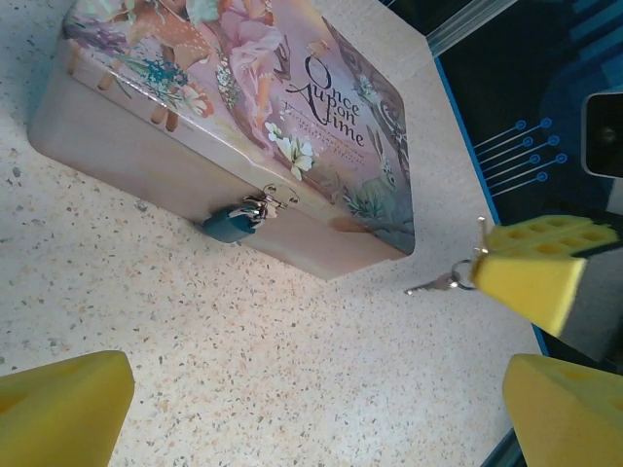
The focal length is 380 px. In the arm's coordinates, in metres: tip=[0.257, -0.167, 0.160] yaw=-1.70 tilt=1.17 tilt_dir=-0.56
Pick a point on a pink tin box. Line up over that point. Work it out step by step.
Pink tin box: at (198, 106)
Spot straight below the gripper: (107, 406)
Gap right in the image ≈ -0.021 m (as if seen from straight overhead; perspective puts the point's pixel right of the landing spot)
Gap up in the image ≈ 0.124 m
Image right, in the arm's axes = (cos(yaw), sin(yaw)) = (cos(-1.70), sin(-1.70)) = (-0.129, -0.992)
Image up, in the arm's axes = (-sin(yaw), cos(yaw)) = (0.992, -0.129)
Move = gap right × image right + gap up × image up = -0.021 × (-0.129, -0.992) + 0.124 × (0.992, -0.129) = (0.126, 0.005) m
Target = tip + move = (0.257, -0.167) + (0.126, 0.005) = (0.383, -0.162) m
Length of the move = √(0.126² + 0.005²) = 0.126 m
Lined up to begin with (within 0.02 m)? 0.126 ≥ 0.02, so no
